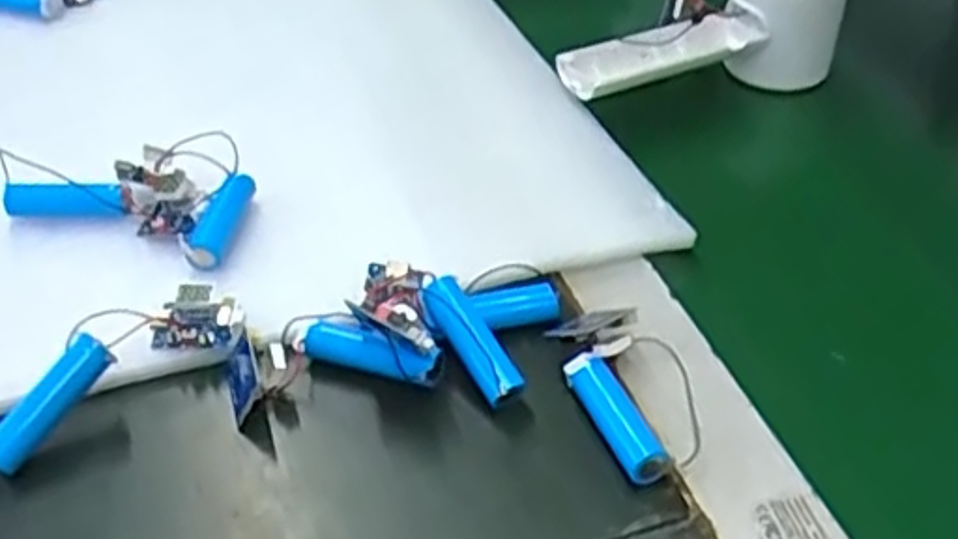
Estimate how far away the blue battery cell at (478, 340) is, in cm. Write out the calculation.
Edges: (429, 281), (510, 396)
Actual size ≈ 4.9 cm
Size in pixels = √((510 - 429)² + (396 - 281)²) = 141 px
Focal length ≈ 1070 px
Depth = focal length × actual size / size in pixels = 1070 × 4.9 / 141 = 37.2 cm
